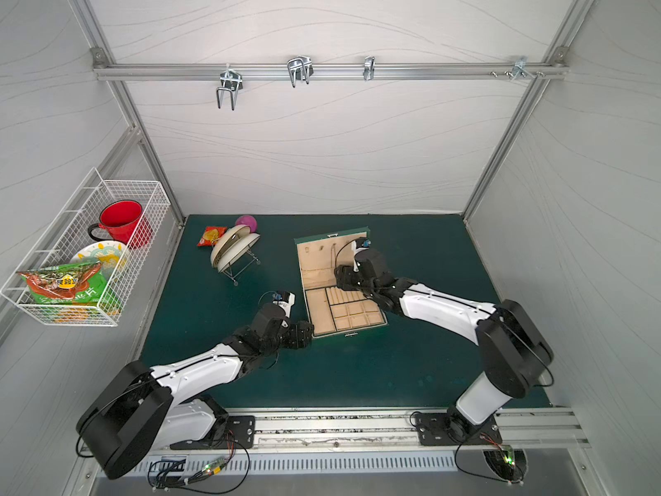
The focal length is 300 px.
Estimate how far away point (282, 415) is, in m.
0.787
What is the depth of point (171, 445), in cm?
72.9
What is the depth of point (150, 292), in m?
1.064
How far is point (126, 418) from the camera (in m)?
0.441
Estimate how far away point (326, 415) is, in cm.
78.5
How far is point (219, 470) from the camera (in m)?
0.696
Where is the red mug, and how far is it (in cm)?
(124, 222), 66.4 cm
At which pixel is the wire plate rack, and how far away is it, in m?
(249, 257), 1.078 m
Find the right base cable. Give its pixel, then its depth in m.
(414, 423), 0.768 m
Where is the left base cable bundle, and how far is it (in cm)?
(163, 475), 69.5 cm
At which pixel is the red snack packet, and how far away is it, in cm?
(211, 234), 114.8 cm
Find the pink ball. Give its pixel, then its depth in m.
(248, 220), 1.145 m
